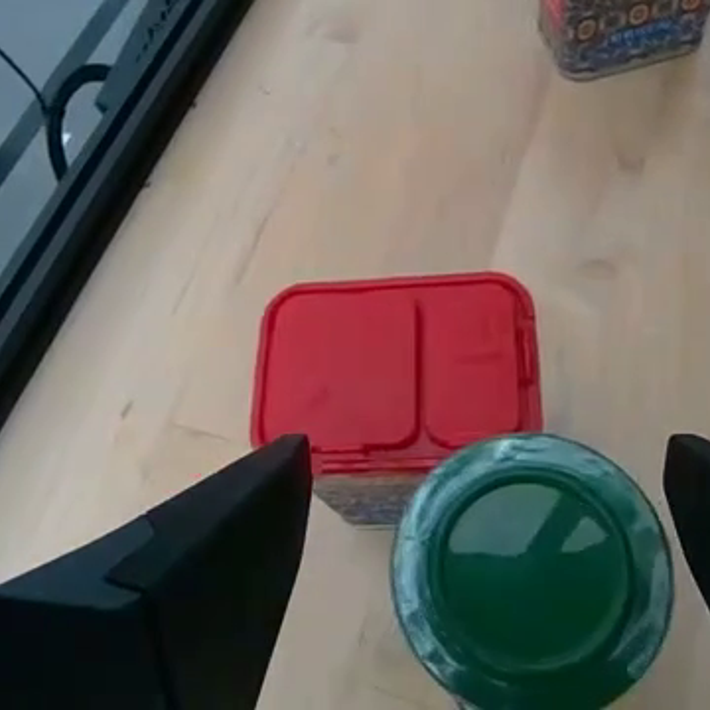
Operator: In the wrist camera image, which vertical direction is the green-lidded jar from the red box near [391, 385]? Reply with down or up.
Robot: down
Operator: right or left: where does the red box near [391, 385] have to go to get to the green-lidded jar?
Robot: right
